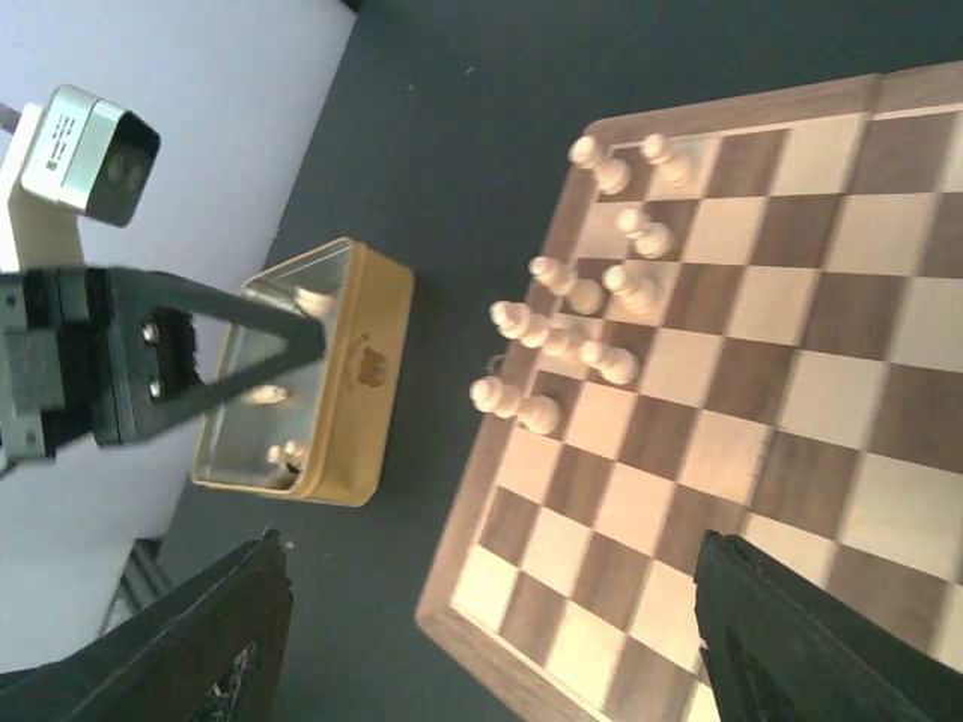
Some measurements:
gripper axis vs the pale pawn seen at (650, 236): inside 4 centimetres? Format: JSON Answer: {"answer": false}
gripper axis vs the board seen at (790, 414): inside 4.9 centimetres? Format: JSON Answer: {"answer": false}
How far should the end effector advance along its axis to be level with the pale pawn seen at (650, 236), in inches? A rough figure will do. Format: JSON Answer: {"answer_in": 7}
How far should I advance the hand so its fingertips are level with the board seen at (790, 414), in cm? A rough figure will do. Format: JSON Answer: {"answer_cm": 11}
